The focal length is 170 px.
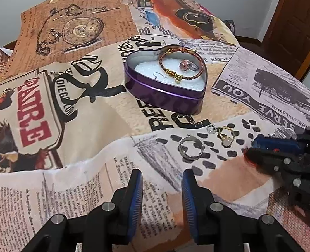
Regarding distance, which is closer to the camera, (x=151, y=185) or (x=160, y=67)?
(x=151, y=185)

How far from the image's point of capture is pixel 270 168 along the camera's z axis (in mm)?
127

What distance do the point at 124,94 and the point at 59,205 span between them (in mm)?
133

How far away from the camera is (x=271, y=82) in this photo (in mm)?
242

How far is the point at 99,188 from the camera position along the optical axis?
0.398 ft

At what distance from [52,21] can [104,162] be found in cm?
51.9

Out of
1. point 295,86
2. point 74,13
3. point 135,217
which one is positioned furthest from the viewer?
point 74,13

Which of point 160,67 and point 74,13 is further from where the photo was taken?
point 74,13

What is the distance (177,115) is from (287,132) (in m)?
0.147

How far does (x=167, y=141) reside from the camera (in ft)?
0.499

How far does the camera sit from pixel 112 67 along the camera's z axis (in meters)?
0.218

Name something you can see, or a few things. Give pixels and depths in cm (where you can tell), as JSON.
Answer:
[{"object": "pink-stoned ring", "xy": [187, 64]}, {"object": "purple heart-shaped tin", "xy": [163, 91], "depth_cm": 17.3}]

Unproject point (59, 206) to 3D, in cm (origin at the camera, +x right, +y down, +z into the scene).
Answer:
(-8.2, 6.6, 11.7)

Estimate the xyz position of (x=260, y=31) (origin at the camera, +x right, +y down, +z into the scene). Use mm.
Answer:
(1316, -1217, 1623)

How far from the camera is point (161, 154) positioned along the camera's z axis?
142 millimetres

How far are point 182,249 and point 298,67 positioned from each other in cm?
205.6

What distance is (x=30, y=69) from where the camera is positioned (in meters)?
0.332

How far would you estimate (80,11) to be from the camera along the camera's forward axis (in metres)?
0.435
